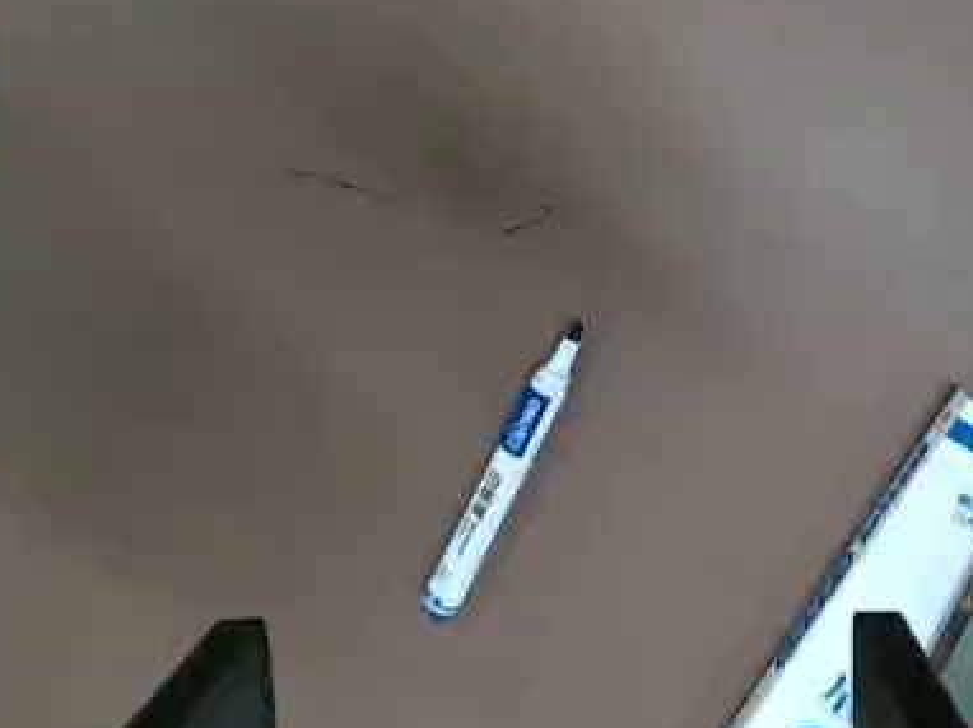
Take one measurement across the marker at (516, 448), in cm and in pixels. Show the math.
Actual span ~ 13.7 cm
Endpoints: (433, 618), (580, 321)
Span in the image = sqrt((580 - 433)**2 + (618 - 321)**2) = 331 px
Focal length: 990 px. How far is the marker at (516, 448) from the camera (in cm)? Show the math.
Depth = focal length * actual span / span in the image = 990 * 13.7 / 331 = 41.0 cm
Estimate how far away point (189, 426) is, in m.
0.407
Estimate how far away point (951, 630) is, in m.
0.381
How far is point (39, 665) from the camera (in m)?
0.430
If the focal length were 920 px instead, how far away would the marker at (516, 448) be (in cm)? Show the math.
Depth = focal length * actual span / span in the image = 920 * 13.7 / 331 = 38.1 cm
